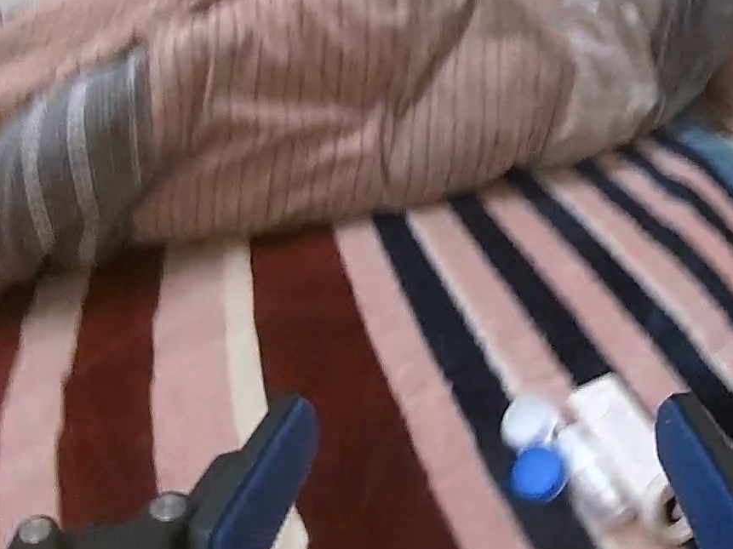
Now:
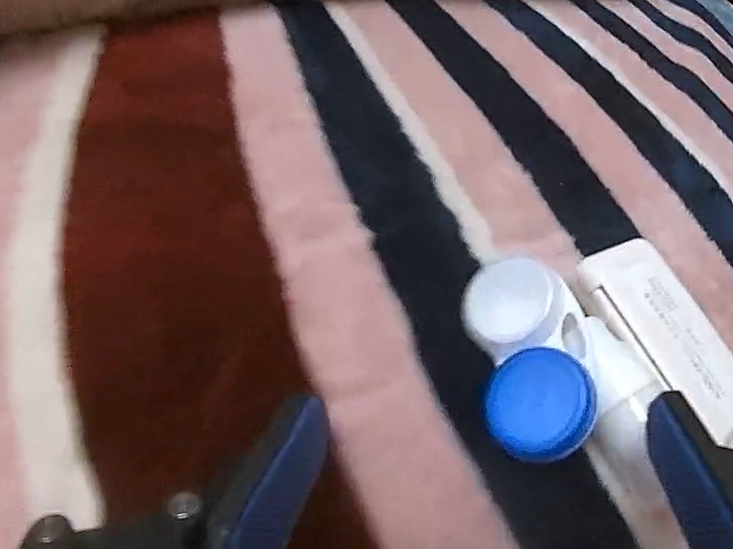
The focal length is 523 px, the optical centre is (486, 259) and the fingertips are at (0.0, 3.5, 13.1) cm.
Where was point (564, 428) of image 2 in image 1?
[548, 485]
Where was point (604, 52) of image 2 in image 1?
[607, 228]
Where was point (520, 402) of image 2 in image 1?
[528, 474]
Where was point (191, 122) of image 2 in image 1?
[333, 319]
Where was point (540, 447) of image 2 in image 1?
[537, 494]
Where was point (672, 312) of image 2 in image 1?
[622, 419]
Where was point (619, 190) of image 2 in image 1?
[603, 342]
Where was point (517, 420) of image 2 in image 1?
[526, 483]
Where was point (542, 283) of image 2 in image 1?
[541, 411]
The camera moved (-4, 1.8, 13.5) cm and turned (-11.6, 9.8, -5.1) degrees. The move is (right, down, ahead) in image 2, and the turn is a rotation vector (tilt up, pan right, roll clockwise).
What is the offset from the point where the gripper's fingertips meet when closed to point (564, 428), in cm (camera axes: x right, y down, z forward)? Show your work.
Same point in image 1: (548, 485)
Lens distortion: large, but it has little effect on this depth
With the camera's turn undone = (548, 485) rotated by (11.6, -9.8, 5.1) degrees = (443, 368)
Parallax in x = 443 - 564 = -121 px
Pixels from centre = 443 - 486 = -43 px
Depth = (focal length × move right - pixels from centre × move ahead) / parallax = (523 × (-4) - (-43) × 13.5) / (-121) = (-2092 - (-580.5)) / (-121) = -1511.5 / (-121) = 12.5 cm
Right of the camera ≈ 1.9 cm
Down from the camera ≈ 4.2 cm
From the fingertips = (right, down, depth) - fingertips = (1.9, 4.2, 12.5) - (0.0, 3.5, 13.1) = (1.9, 0.7, -0.6) cm
Between the fingers? yes
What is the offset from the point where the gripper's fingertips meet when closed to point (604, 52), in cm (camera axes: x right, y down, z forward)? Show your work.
Same point in image 1: (607, 228)
Lens distortion: too large to triangulate
Depth ≈ 30.4 cm
Right of the camera ≈ 7.4 cm
Down from the camera ≈ -13.0 cm
From the fingertips = (right, down, depth) - fingertips = (7.4, -13.0, 30.4) - (0.0, 3.5, 13.1) = (7.4, -16.5, 17.3) cm
Between the fingers? no
